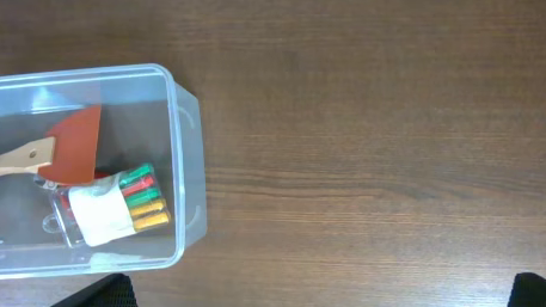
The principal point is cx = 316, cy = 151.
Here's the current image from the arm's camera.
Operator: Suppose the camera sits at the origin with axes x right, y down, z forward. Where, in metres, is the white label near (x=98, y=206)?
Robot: (-0.227, 0.057, 0.401)
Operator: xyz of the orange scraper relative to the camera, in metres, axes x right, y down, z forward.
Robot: (-0.286, 0.006, 0.427)
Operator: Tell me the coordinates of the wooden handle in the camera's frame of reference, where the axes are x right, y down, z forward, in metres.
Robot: (-0.330, 0.010, 0.430)
